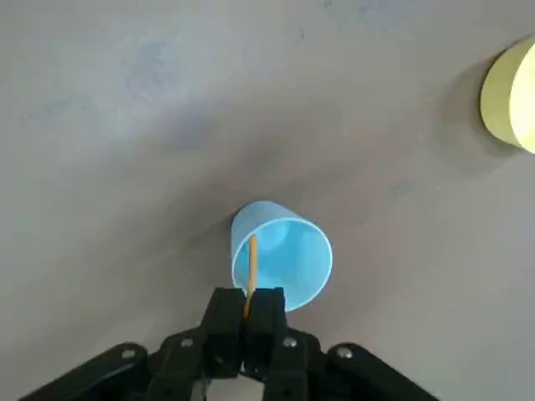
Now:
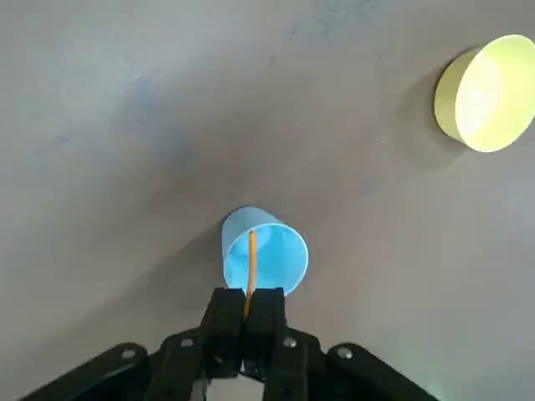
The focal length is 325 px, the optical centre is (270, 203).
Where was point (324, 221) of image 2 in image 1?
[349, 225]
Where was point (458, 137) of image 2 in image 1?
[509, 138]
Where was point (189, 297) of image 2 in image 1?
[191, 300]
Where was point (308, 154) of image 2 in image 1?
[336, 146]
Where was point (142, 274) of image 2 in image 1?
[141, 268]
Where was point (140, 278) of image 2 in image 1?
[139, 272]
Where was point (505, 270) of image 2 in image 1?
out of view
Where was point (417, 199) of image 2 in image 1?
[455, 208]
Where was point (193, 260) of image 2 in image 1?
[199, 256]
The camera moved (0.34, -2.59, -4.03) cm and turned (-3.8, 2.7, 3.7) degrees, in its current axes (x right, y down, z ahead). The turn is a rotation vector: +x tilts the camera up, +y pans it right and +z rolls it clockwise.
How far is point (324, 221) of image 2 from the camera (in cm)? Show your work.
In image 1: (349, 225)
Lens distortion: small
Corrected for the turn = (349, 225) rotated by (3.8, -2.7, -3.7) degrees = (333, 199)
Disparity in y = 199 − 221 = -22 px
Pixels from centre = 199 − 203 = -4 px
Depth = (focal length × move down − pixels from centre × move ahead) / disparity = (325 × (-2.59) − (-4) × (-4.03)) / (-22) = (-841.75 − 16.12) / (-22) = -857.87 / (-22) = 39.0 cm
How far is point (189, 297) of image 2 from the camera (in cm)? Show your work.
In image 1: (191, 300)
Lens distortion: small
Corrected for the turn = (191, 300) rotated by (3.8, -2.7, -3.7) degrees = (182, 283)
Disparity in y = 283 − 297 = -14 px
Pixels from centre = 283 − 203 = 80 px
Depth = (focal length × move down − pixels from centre × move ahead) / disparity = (325 × (-2.59) − 80 × (-4.03)) / (-14) = (-841.75 − (-322.4)) / (-14) = -519.35 / (-14) = 37.1 cm
